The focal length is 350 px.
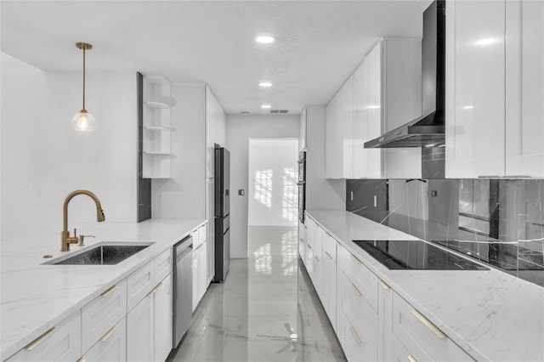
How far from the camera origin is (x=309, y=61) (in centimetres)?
327

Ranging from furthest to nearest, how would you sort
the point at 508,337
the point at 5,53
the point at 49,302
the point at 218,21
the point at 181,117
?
the point at 181,117 → the point at 5,53 → the point at 218,21 → the point at 49,302 → the point at 508,337

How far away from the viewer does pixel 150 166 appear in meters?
3.95

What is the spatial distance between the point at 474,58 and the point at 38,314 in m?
1.89

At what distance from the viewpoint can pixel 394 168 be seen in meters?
2.77

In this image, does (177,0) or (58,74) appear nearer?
(177,0)

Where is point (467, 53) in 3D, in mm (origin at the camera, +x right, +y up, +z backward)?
(835, 544, -1517)

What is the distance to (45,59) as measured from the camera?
323 centimetres

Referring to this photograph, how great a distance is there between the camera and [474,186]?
6.57ft

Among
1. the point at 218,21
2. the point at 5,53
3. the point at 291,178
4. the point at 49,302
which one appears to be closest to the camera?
the point at 49,302

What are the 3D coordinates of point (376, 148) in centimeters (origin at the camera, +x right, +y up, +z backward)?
(79, 25, -268)

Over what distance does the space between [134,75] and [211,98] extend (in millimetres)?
1035

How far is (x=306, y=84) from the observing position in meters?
4.07

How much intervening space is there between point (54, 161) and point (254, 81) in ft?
7.35

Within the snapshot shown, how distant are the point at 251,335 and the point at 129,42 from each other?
2.65 m

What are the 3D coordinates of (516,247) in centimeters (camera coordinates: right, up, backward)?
(114, -31, -165)

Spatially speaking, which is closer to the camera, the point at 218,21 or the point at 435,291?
the point at 435,291

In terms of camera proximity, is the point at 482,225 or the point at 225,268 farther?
the point at 225,268

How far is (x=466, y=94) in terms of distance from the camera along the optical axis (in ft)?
4.97

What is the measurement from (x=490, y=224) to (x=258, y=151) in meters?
8.28

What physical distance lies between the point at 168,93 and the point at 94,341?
10.2 ft

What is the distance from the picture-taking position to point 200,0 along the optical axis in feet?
7.04

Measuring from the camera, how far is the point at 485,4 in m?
1.37
